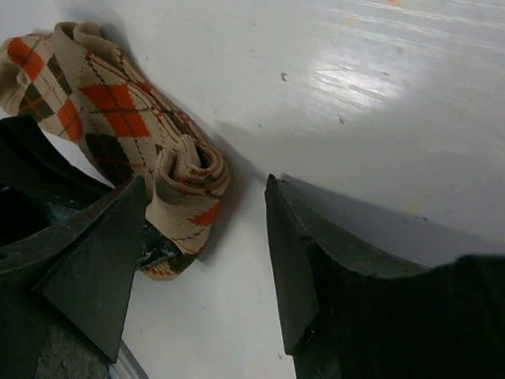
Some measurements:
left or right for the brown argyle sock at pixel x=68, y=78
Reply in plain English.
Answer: Hmm, left.
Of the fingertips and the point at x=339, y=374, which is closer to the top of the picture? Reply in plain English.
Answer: The fingertips are nearer the top of the picture than the point at x=339, y=374.
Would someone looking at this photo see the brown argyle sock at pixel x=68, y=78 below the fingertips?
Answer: No.
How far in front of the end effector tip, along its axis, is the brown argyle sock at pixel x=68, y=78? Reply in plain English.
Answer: Looks like 9.2 centimeters.
